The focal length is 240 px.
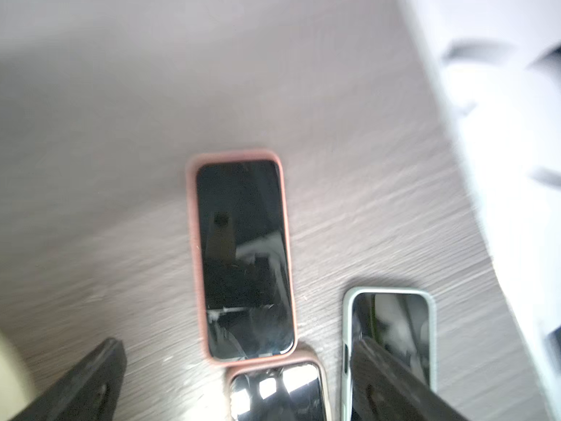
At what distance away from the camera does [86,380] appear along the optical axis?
0.206ft

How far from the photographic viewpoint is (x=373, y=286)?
210 mm

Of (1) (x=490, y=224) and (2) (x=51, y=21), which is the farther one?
(1) (x=490, y=224)

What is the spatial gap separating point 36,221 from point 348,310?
0.813ft

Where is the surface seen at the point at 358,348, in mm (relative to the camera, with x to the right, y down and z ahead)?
(30, 52, 104)

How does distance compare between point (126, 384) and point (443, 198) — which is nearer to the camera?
point (126, 384)

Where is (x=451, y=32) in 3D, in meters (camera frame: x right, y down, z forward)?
(0.157, -0.155, 0.251)

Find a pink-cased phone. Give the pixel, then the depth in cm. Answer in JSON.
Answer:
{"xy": [241, 254], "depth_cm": 18.8}

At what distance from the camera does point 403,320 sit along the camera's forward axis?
21.4 cm

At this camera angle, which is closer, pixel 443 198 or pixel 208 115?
pixel 208 115

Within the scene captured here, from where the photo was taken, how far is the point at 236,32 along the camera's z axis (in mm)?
199

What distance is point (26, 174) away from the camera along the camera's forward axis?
0.158 m

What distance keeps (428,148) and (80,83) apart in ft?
0.962

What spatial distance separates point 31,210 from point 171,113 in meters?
0.125

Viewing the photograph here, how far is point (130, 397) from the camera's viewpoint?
0.548 feet

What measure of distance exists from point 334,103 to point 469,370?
23.8 centimetres

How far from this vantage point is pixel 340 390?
20.3cm

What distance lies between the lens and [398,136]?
0.225 m
